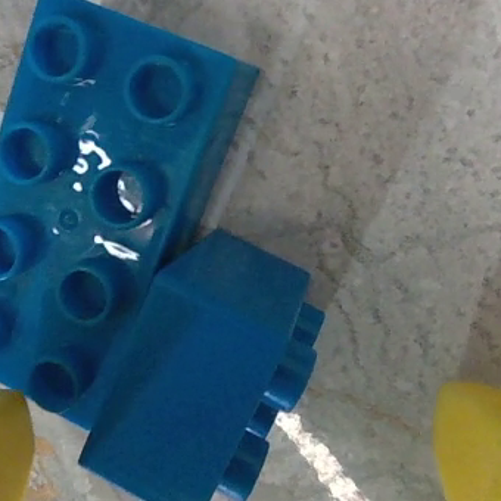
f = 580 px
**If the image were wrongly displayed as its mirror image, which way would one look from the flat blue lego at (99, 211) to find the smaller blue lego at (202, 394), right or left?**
left

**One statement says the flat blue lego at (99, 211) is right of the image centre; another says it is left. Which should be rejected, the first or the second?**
the first

